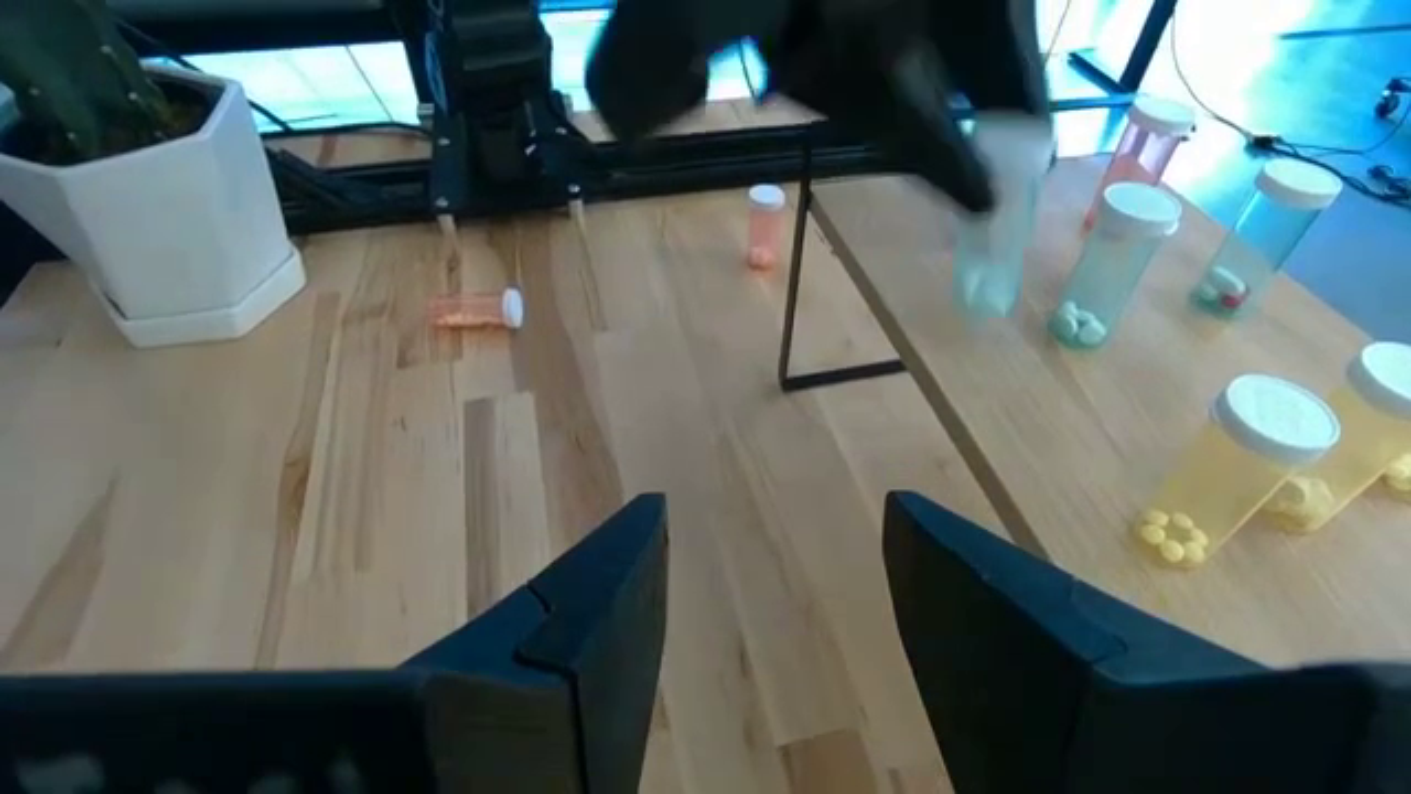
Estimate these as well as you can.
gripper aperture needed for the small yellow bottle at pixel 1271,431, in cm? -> 2.6
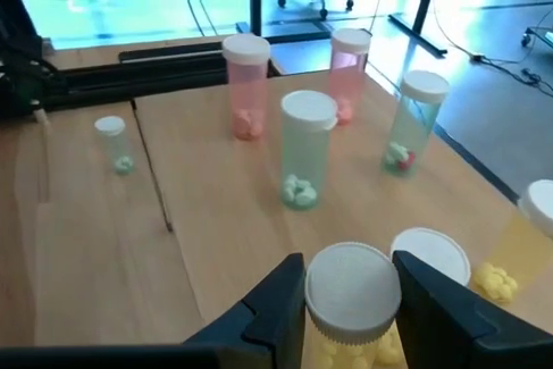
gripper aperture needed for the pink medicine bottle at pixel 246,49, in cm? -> 2.3
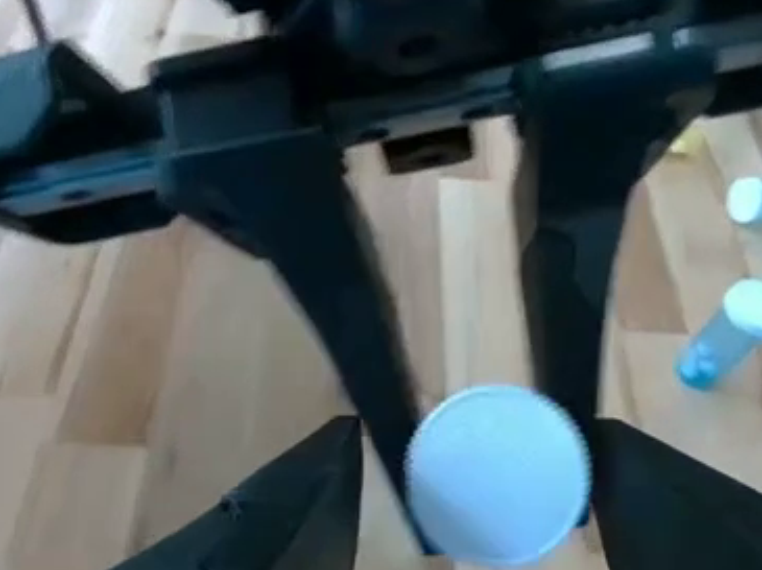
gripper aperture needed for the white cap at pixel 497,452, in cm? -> 2.7
